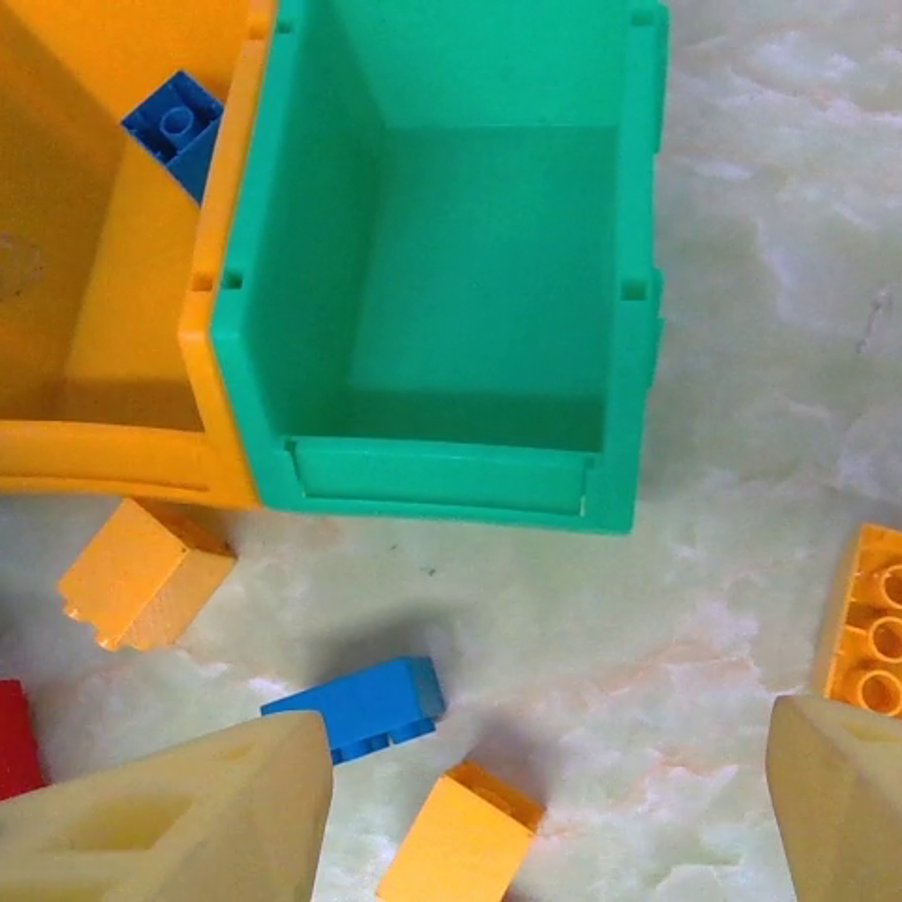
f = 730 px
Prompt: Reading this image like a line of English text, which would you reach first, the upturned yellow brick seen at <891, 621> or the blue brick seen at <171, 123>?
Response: The blue brick

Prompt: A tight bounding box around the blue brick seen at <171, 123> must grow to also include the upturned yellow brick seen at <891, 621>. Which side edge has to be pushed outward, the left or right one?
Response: Right

